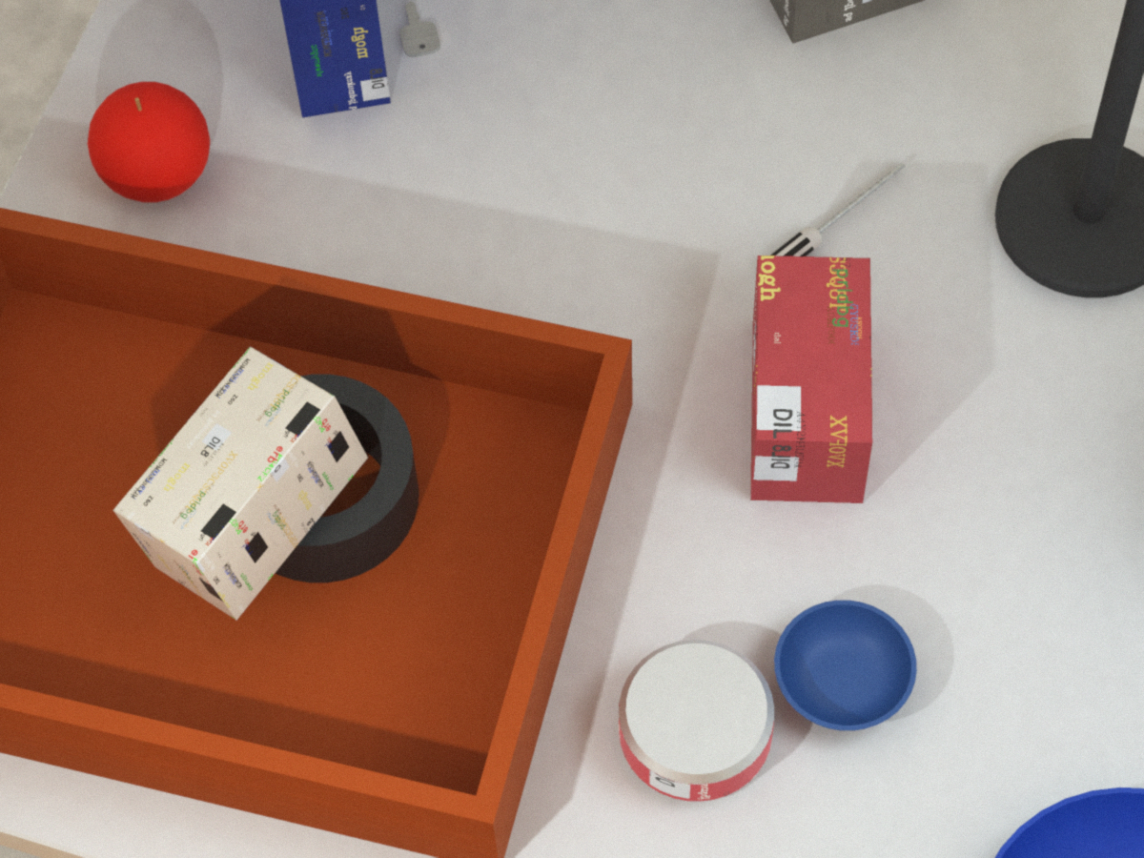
* **straight-line distance the box near (242, 482) to the screwdriver near (813, 234) (feet):** 1.3
* **further back: the box near (242, 482) or the key near (418, 34):** key
* **sensor-to-point (154, 36) distance (feet):** 5.6
